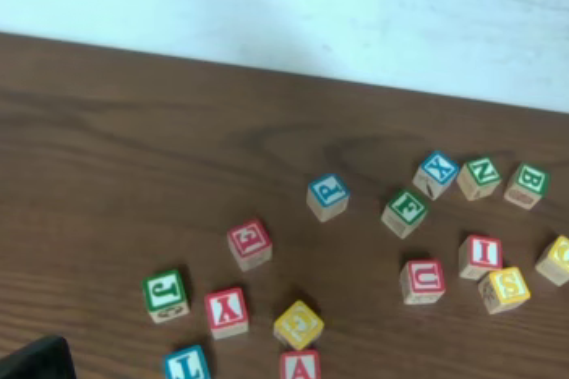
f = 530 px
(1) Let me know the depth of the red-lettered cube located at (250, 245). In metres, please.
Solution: ~0.459 metres
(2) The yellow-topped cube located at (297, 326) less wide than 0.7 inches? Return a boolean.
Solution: False
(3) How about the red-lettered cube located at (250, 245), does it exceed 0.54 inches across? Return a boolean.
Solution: True
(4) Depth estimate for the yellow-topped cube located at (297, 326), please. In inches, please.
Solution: ~16.9 inches
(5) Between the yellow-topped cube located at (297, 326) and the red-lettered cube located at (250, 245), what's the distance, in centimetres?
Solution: ~8.1 centimetres
